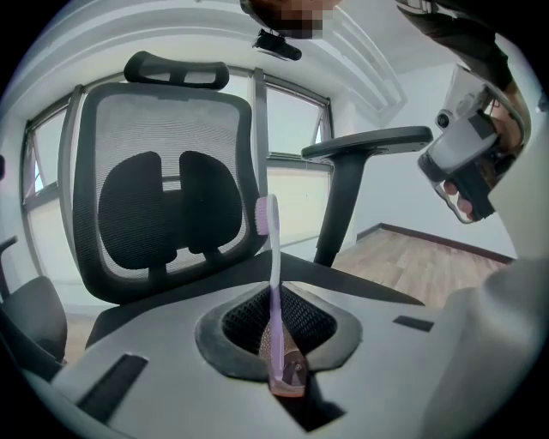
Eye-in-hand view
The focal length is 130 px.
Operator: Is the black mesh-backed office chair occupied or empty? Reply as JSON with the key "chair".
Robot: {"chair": "empty"}
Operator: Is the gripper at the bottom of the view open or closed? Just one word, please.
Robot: Closed
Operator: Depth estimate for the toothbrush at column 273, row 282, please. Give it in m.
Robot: 0.105 metres from the camera.
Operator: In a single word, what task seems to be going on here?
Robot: Grasping
